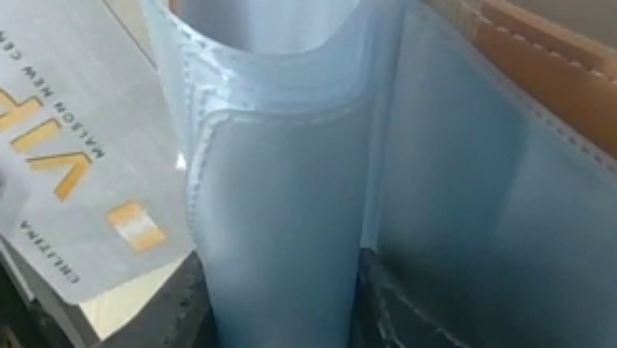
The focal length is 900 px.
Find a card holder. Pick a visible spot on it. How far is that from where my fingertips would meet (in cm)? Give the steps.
Where the fingertips would meet: pixel (279, 263), depth ≈ 15.0 cm
Card holder: pixel (363, 138), depth ≈ 13.2 cm
Forward = object depth − fingertip depth = 13.2 − 15.0 = -1.8 cm
Right of the fingertips ≈ 1.2 cm
Down from the fingertips ≈ -2.0 cm
Total distance = √(forward² + right² + down²) = √((-1.8)² + 1.2² + (-2.0)²) = 2.9 cm
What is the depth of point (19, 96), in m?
0.169
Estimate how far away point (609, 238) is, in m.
0.126
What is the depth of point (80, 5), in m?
0.160
